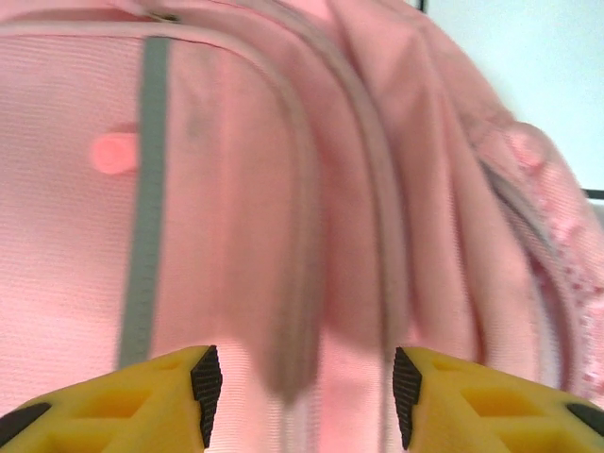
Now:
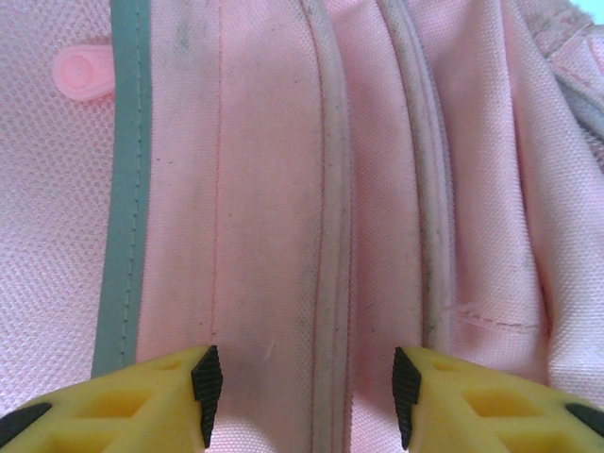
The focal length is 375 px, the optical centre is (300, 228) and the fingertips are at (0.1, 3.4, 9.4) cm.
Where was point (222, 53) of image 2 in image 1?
[222, 140]
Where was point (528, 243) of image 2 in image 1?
[467, 293]
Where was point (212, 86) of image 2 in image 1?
[214, 165]
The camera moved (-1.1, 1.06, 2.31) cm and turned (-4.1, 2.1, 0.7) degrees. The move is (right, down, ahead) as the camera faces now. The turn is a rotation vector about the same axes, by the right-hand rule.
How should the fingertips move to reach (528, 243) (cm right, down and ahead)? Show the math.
Same point in image 1: (467, 293)
Lens distortion: small
With the camera's turn undone = (467, 293) rotated by (4.1, -2.1, -0.7) degrees = (450, 263)
Parallax in x = 450 - 528 = -78 px
Pixels from centre = 450 - 300 = 150 px
Depth = (focal length × move right - pixels from centre × move ahead) / parallax = (375 × (-1.1) - 150 × 2.31) / (-78) = (-412.5 - 346.5) / (-78) = -759 / (-78) = 9.7 cm
Right of the camera = (x - centre x) × depth / focal length = (528 - 300) × 9.7 / 375 = 5.9 cm
Down from the camera = (y - centre y) × depth / focal length = (243 - 228) × 9.7 / 375 = 0.4 cm
From the fingertips = (right, down, depth) - fingertips = (5.9, 0.4, 9.7) - (0.1, 3.4, 9.4) = (5.8, -3.0, 0.3) cm
Between the fingers? no
